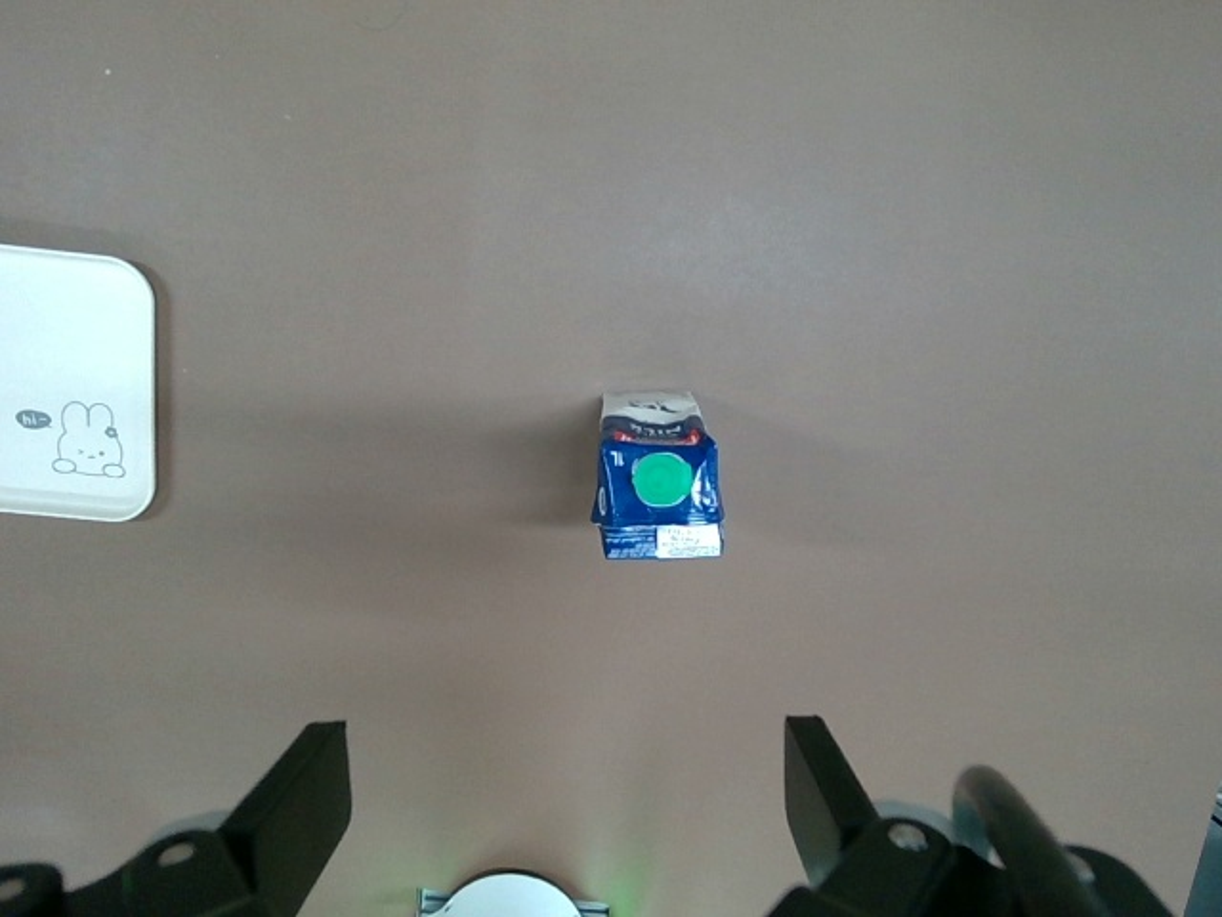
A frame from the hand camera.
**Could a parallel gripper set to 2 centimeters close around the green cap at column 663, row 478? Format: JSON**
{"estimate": false}

